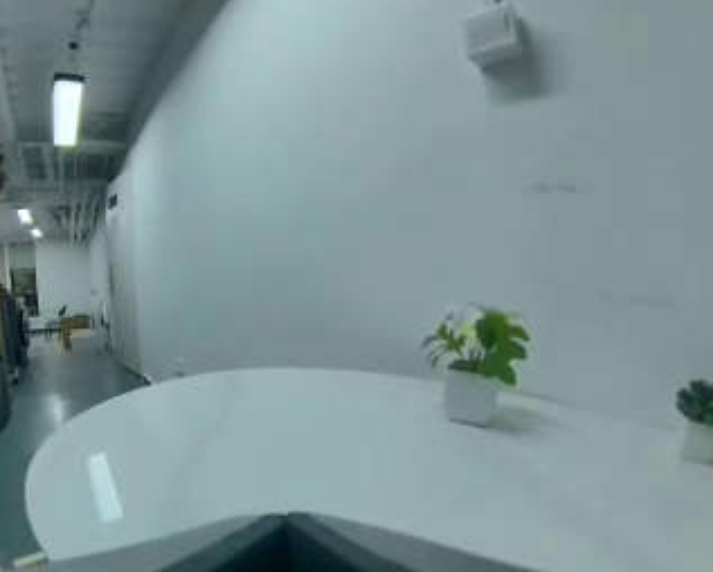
| the surface at <457, 140> depth value (centimeters) | 60.1 |
| the surface at <214, 456> distance to camera (centimeters) | 29.7 |
| point-to-point distance the surface at <142, 519>–the surface at <214, 456> (centimeters) | 11.2 |
